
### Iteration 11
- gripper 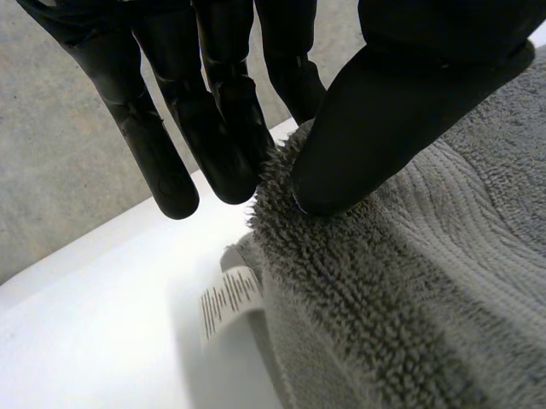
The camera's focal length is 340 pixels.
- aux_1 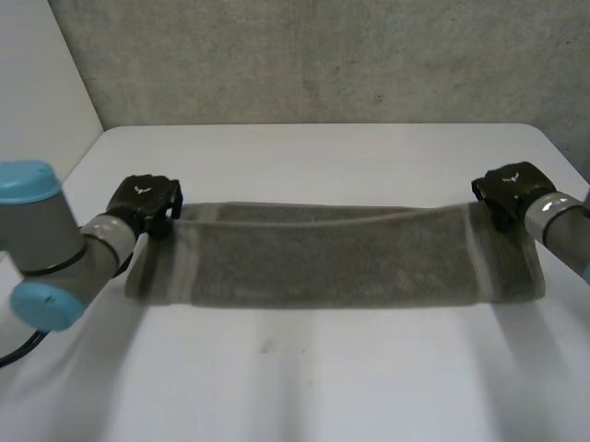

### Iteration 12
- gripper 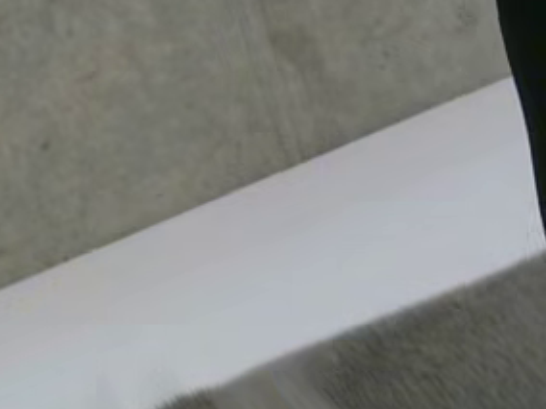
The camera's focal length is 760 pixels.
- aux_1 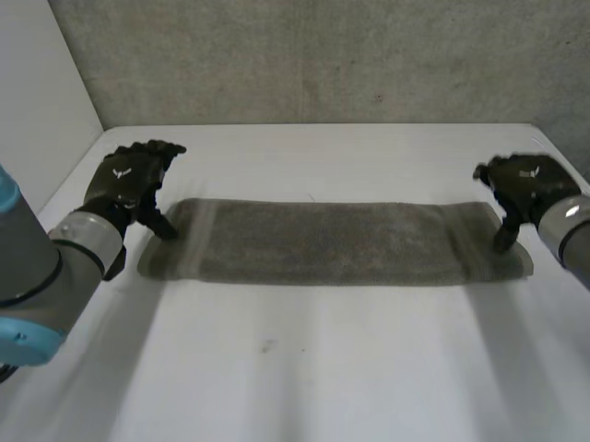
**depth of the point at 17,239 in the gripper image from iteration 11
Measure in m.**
0.587 meters

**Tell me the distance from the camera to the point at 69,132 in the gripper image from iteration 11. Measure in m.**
0.571 meters

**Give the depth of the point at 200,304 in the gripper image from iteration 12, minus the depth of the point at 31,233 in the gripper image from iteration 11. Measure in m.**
-0.088 meters

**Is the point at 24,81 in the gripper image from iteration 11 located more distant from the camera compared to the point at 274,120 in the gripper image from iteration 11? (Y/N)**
N

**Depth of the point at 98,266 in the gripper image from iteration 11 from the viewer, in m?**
0.483 meters

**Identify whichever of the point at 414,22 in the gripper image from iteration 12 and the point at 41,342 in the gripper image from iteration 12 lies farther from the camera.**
the point at 414,22 in the gripper image from iteration 12

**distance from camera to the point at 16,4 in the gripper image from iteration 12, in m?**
0.594 meters

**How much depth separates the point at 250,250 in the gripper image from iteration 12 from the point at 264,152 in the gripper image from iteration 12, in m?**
0.133 meters

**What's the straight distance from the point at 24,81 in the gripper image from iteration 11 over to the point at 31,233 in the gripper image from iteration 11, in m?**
0.258 meters

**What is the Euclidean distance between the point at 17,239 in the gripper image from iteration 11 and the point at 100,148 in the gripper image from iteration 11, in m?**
0.217 meters

